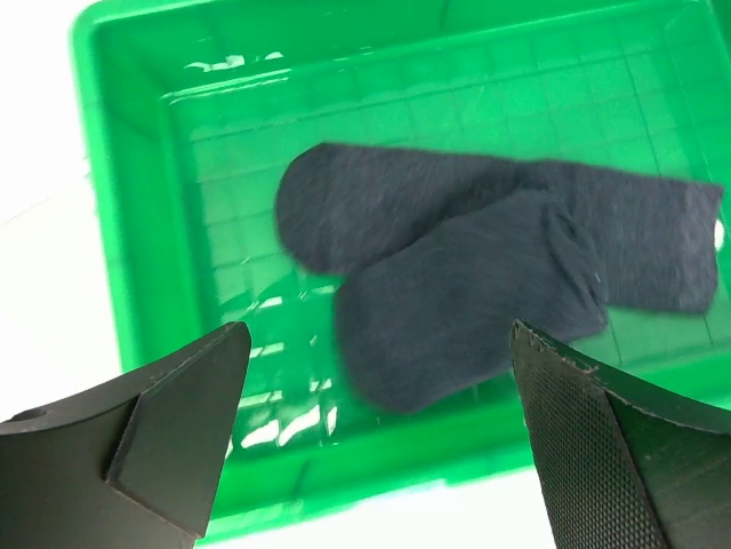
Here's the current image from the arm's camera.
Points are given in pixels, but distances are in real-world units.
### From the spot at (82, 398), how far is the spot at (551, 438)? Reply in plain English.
Measured point to point, the spot at (82, 398) and the spot at (551, 438) are 10.7 cm apart.

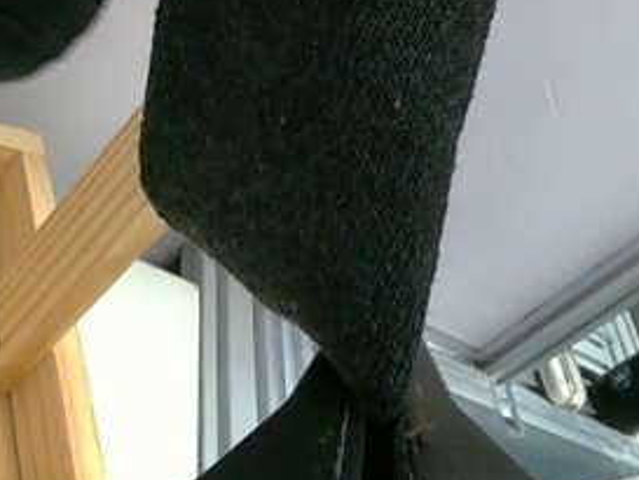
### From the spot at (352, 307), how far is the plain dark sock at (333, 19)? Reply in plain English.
Measured point to point, the spot at (352, 307) and the plain dark sock at (333, 19) are 3.2 cm apart.

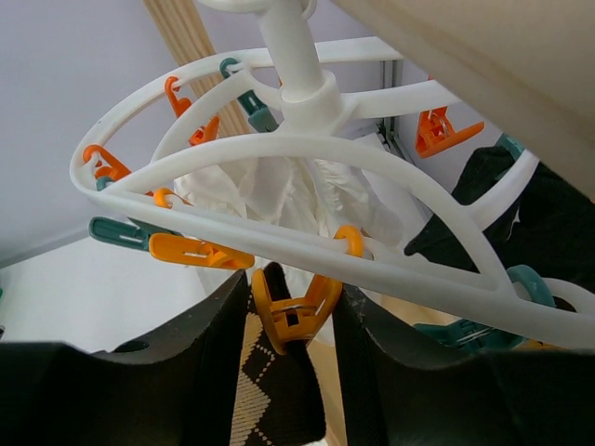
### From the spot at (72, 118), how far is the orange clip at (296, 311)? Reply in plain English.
Measured point to point, the spot at (72, 118) and the orange clip at (296, 311) are 59.9 cm apart.

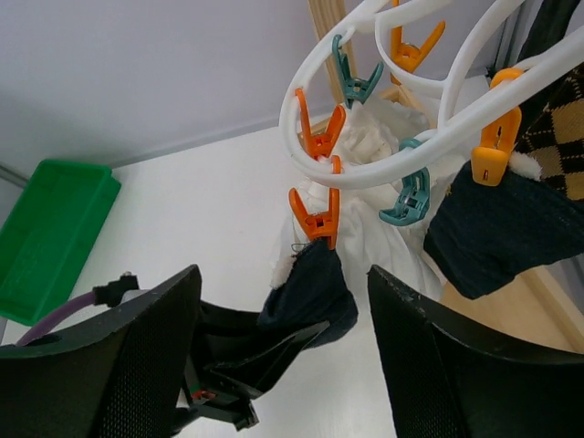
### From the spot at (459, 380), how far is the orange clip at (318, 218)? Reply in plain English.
Measured point to point, the spot at (459, 380) and the orange clip at (318, 218) are 14.1 cm apart.

